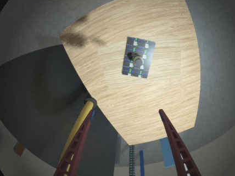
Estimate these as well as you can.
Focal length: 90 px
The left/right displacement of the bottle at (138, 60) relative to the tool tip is 45 mm to the right.
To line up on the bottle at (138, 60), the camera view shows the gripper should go up.
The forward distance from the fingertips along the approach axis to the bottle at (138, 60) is 264 mm.
